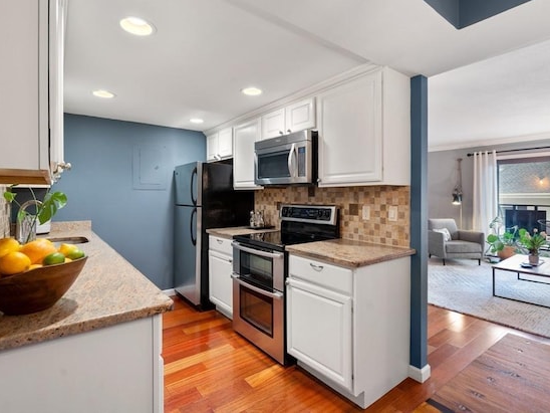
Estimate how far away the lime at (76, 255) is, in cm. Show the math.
Endpoints: (66, 257), (84, 252)
Real size ~ 5.7 cm
Size in pixels = sqrt((84 - 66)**2 + (257 - 252)**2) = 19 px
Focal length ~ 310 px
Depth = focal length * real size / size in pixels = 310 * 5.7 / 19 = 93.0 cm
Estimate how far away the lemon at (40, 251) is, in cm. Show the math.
Endpoints: (30, 262), (54, 244)
Real size ~ 8.5 cm
Size in pixels = sqrt((54 - 30)**2 + (262 - 244)**2) = 30 px
Depth = focal length * real size / size in pixels = 310 * 8.5 / 30 = 87.8 cm
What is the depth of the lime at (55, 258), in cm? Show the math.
Endpoints: (42, 261), (66, 258)
Real size ~ 6.8 cm
Size in pixels = sqrt((66 - 42)**2 + (261 - 258)**2) = 24 px
Depth = focal length * real size / size in pixels = 310 * 6.8 / 24 = 87.8 cm
